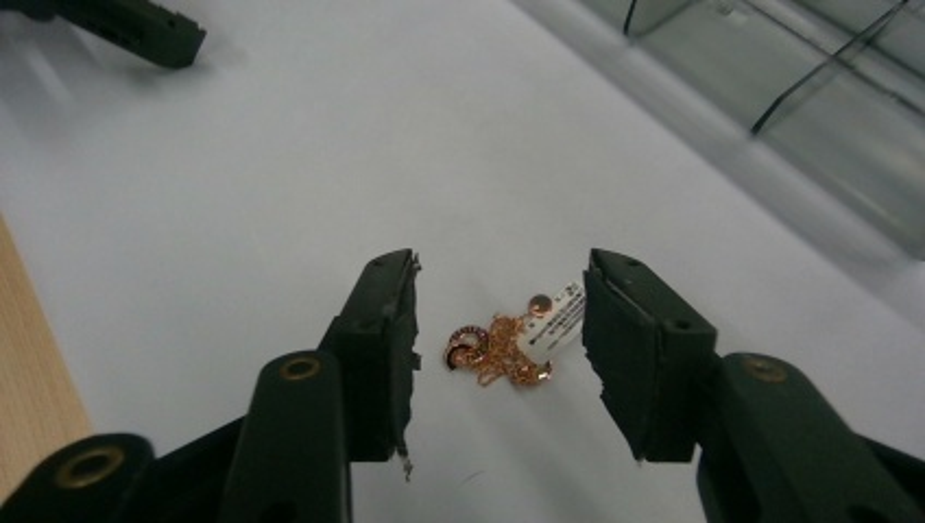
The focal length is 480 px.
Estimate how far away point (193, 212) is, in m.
0.167
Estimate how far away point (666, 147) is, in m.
0.168
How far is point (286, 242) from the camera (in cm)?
16.0
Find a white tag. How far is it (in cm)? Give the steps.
Location: (548, 334)
Endpoints: (546, 312), (570, 340)
Size in pixels = √((570 − 546)² + (340 − 312)²) = 37 px
Real size ≈ 1.1 cm
Depth = focal length × real size ÷ size in pixels = 480 × 1.1 ÷ 37 = 14.3 cm
